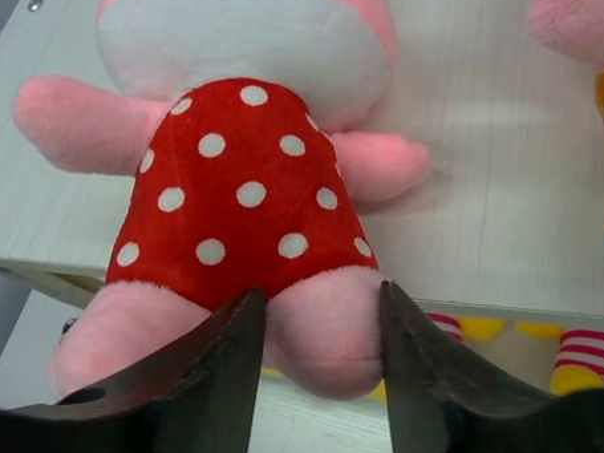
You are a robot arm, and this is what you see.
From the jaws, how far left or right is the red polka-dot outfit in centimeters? 2.2cm left
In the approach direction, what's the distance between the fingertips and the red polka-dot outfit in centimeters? about 1.7cm
